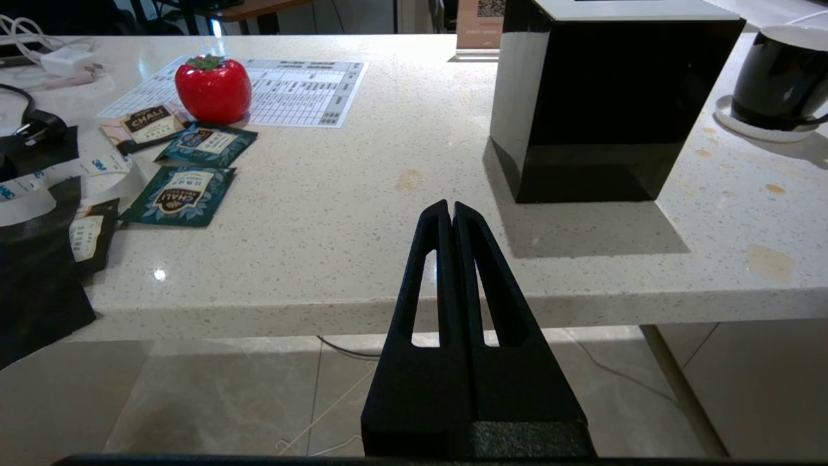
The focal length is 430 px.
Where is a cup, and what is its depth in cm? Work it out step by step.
Pixel: (780, 92)
Edge pixels: (780, 25), (780, 129)
Apparent size = 129 - 25 = 104 px
Physical size: about 11.2 cm
Distance from the camera = focal length * physical size / apparent size = 430 * 11.2 / 104 = 46.3 cm
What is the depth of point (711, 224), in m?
0.369
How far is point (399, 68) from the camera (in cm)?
65.1
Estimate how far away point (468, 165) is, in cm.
44.1
